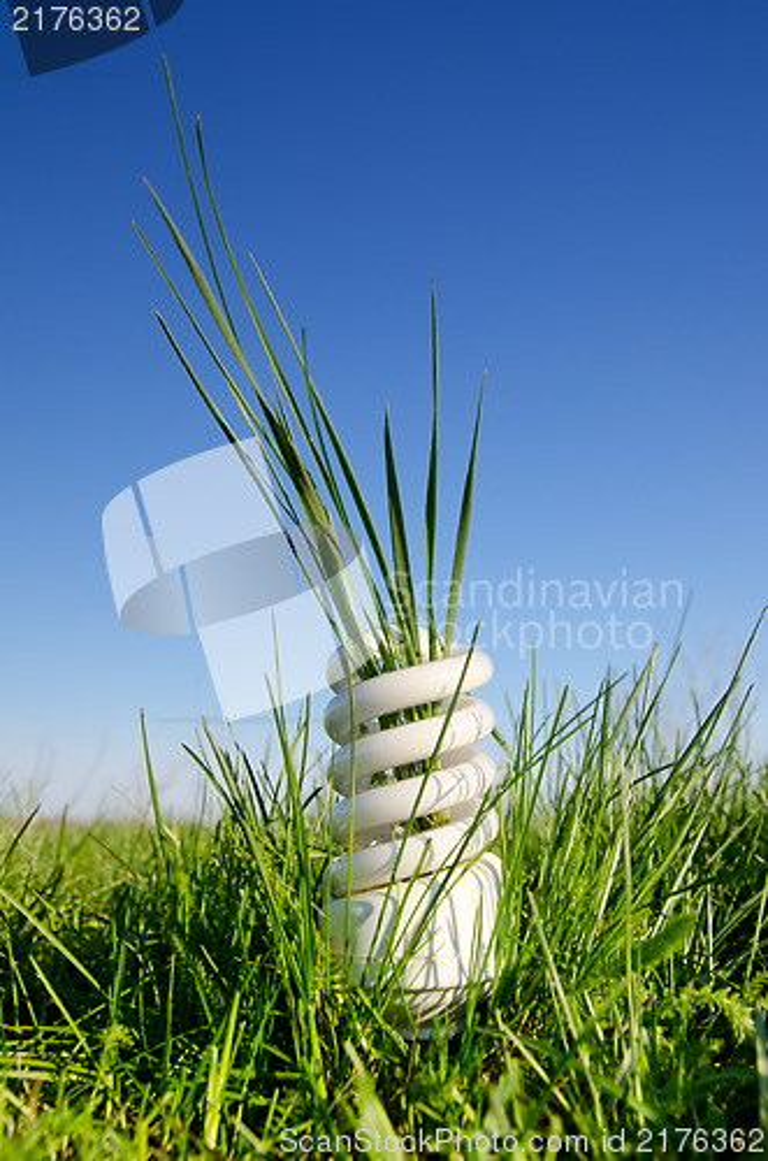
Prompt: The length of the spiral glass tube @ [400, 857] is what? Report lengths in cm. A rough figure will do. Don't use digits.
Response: eleven centimetres

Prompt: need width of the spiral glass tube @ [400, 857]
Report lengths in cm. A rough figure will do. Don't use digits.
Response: four centimetres

